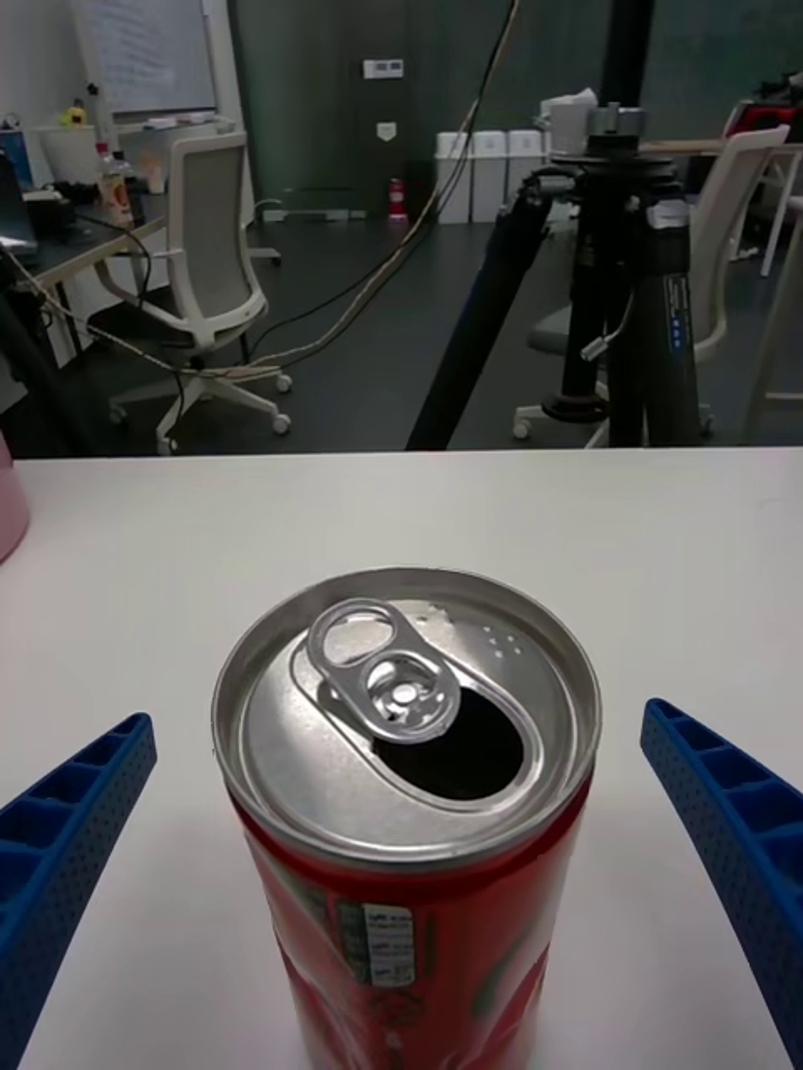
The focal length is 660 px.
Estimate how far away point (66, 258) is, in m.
1.497
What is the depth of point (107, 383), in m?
2.806
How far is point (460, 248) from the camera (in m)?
5.092
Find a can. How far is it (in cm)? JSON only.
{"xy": [410, 805], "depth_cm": 7.7}
